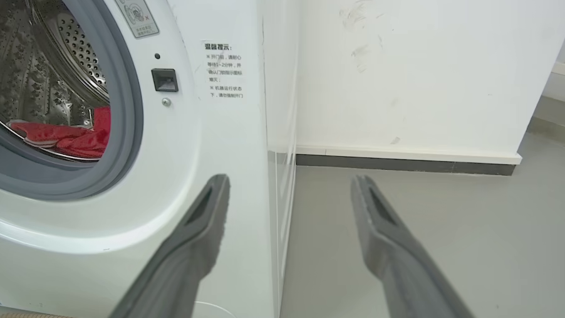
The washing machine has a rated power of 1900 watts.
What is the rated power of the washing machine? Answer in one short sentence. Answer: The washing machine's rated power is 1900 watts.
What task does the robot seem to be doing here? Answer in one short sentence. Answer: It seems to be loading or unloading laundry at a washing machine.
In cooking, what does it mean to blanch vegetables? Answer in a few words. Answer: Boil briefly, then cool quickly
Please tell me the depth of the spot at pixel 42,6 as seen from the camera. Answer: 649 millimeters
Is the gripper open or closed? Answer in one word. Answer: Open
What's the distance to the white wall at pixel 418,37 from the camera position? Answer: 774 millimeters
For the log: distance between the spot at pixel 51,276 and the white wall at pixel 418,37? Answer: 914 millimeters
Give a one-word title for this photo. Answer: Laundry
